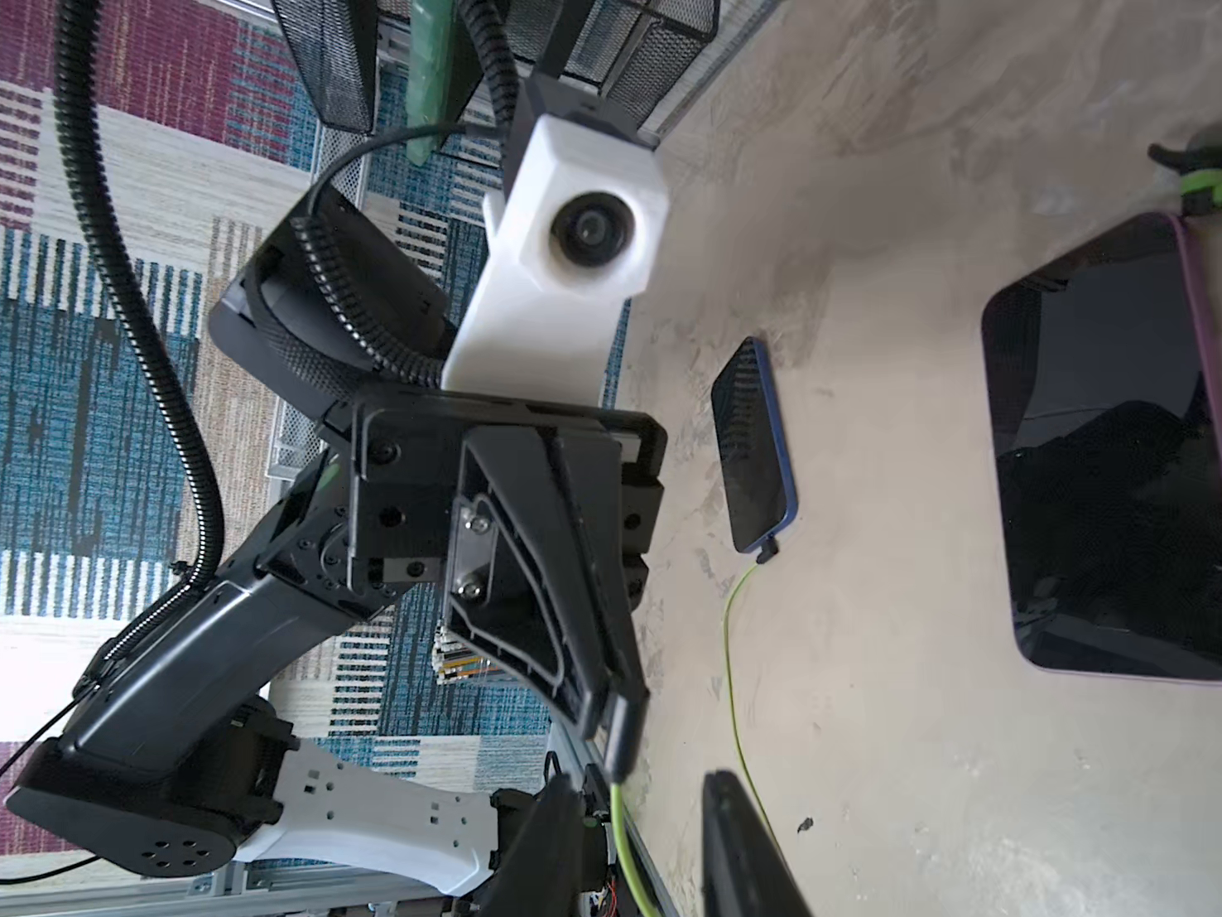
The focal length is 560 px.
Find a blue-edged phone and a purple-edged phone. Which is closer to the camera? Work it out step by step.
Blue-edged phone: at (757, 474), depth ≈ 41.2 cm
Purple-edged phone: at (1127, 523), depth ≈ 19.2 cm
Comparison: 19.2 < 41.2
Answer: purple-edged phone
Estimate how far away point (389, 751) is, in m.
0.812
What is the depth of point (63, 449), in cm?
63.1
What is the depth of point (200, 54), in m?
0.631
